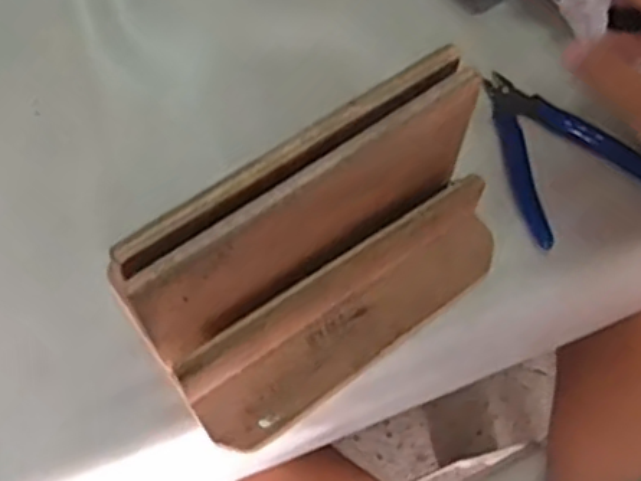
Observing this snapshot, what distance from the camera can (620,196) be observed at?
497 millimetres

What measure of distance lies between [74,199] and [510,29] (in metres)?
0.303

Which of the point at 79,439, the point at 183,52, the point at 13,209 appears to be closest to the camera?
the point at 79,439

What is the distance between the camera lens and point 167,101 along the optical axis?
0.529 metres

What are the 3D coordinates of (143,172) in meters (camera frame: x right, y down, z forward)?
(-0.114, -0.044, 0.512)

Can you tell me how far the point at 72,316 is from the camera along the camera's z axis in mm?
460

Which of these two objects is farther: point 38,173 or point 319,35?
point 319,35

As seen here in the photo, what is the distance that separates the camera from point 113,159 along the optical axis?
1.672ft

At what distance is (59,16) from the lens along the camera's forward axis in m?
0.530

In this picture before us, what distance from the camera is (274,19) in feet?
1.835

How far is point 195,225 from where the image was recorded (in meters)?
0.357

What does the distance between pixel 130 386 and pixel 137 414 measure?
0.016 metres

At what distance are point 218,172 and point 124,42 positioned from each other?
11.0 centimetres

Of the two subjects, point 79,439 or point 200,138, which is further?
point 200,138

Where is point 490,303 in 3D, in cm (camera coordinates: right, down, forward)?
(9.8, 3.6, 46.9)

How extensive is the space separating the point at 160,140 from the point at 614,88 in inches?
10.90

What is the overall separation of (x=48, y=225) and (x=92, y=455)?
145 mm

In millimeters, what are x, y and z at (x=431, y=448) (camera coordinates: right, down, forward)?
(167, 315, 1223)

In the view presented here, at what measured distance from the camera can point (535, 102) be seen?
518 millimetres

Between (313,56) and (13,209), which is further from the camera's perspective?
(313,56)

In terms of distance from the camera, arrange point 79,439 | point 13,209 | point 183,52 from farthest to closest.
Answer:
1. point 183,52
2. point 13,209
3. point 79,439

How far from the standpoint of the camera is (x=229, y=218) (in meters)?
0.358

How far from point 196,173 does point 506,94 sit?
204mm
